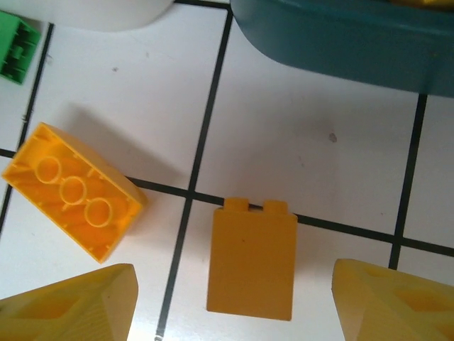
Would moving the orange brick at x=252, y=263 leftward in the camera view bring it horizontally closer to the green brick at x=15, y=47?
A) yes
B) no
A
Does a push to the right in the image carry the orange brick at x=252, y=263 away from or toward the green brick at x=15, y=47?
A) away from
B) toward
A
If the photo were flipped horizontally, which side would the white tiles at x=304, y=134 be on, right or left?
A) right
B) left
B
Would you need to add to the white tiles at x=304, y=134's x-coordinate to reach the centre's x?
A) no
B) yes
A
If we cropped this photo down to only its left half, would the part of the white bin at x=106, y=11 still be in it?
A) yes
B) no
A
